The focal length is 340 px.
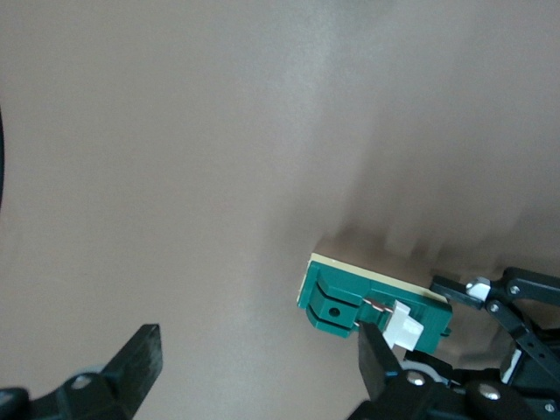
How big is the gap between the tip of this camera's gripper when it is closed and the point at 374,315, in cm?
13.6

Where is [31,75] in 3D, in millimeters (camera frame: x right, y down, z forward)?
(-231, -125, 308)

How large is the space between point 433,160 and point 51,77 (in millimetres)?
340

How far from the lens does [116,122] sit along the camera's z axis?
304 mm

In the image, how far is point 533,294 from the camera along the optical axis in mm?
217

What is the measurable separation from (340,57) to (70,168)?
0.27 meters

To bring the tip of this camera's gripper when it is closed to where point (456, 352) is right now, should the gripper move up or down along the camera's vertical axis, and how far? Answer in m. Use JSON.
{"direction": "down", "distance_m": 0.065}

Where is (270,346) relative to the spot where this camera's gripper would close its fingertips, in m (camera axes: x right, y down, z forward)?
(0.000, 0.073, 0.169)

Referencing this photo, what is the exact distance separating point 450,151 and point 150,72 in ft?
0.82

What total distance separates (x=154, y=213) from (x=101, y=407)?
24.6cm

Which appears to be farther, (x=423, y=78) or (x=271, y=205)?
(x=271, y=205)

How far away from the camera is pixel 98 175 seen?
0.32 metres

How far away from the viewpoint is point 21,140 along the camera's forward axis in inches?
12.92

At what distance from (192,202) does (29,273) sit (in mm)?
224

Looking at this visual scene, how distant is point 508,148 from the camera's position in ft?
0.81

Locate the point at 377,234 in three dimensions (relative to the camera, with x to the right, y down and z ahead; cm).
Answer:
(7.9, 1.9, 28.2)

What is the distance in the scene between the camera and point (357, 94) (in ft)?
0.84

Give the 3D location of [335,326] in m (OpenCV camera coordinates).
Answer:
(0.041, 0.089, 0.261)

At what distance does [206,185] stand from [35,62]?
0.19 metres

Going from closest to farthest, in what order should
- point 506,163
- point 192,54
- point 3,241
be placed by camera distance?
point 506,163 < point 192,54 < point 3,241

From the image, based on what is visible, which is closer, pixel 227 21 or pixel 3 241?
pixel 227 21

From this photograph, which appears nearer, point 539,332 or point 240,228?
point 539,332

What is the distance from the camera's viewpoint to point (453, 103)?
9.65 inches

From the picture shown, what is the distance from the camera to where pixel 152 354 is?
0.14m

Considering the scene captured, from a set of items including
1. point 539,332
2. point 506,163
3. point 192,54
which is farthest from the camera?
point 192,54

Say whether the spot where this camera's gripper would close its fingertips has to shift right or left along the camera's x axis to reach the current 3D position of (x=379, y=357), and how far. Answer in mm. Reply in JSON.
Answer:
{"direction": "right", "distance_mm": 45}

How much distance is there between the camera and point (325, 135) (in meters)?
0.27
